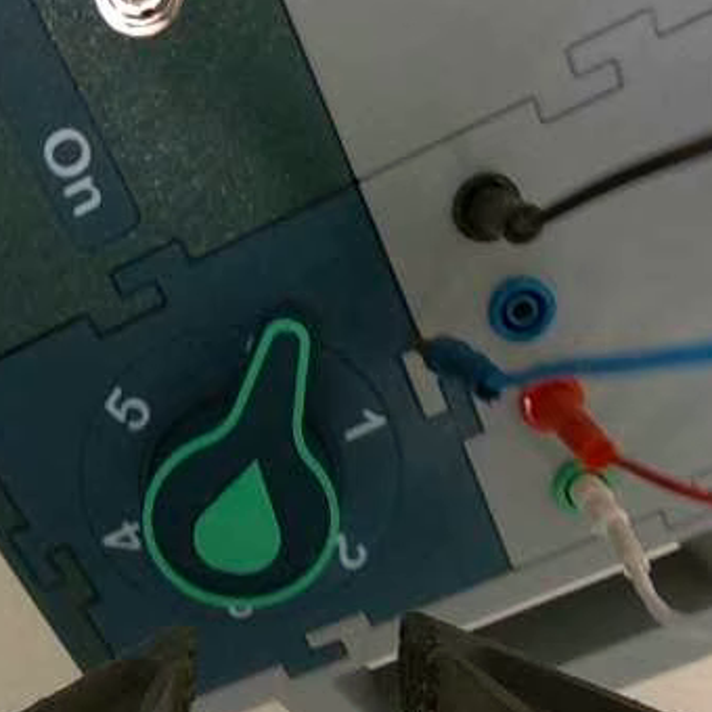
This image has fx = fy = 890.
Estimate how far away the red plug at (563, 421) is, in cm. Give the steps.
Real size ≈ 2.1 cm
Edge pixels: (541, 382), (590, 470)
Size in the image = √((590 - 541)² + (470 - 382)²) = 101 px
Distance from the camera = focal length · real size / size in the image = 890 · 2.1 / 101 = 18.5 cm
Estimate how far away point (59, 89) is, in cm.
16.5
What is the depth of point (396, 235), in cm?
17.7
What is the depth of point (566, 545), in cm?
20.9
